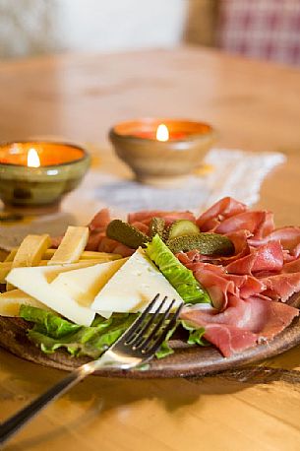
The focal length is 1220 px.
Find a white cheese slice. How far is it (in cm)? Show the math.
Location: (134, 288)
Edge pixels: (91, 304), (164, 277)
Size in pixels = √((164 − 91)² + (304 − 277)²) = 78 px
True size ≈ 6.2 cm
Distance = focal length × true size ÷ size in pixels = 1220 × 6.2 ÷ 78 = 97.0 cm
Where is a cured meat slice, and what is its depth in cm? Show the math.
Location: (241, 322)
Edge pixels: (181, 318), (298, 313)
Size in pixels = √((298 − 181)² + (318 − 313)²) = 117 px
True size ≈ 9.2 cm
Distance = focal length × true size ÷ size in pixels = 1220 × 9.2 ÷ 117 = 95.9 cm
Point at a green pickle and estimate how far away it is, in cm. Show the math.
Location: (203, 244)
Edge pixels: (167, 242), (233, 245)
Size in pixels = √((233 − 167)² + (245 − 242)²) = 66 px
True size ≈ 5.7 cm
Distance = focal length × true size ÷ size in pixels = 1220 × 5.7 ÷ 66 = 105.4 cm
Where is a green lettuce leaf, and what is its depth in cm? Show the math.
Location: (75, 333)
Edge pixels: (29, 330), (121, 334)
Size in pixels = √((121 − 29)² + (334 − 330)²) = 92 px
True size ≈ 7.1 cm
Distance = focal length × true size ÷ size in pixels = 1220 × 7.1 ÷ 92 = 94.2 cm
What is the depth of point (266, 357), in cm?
97.0
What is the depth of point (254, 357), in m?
0.959
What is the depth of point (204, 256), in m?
1.045
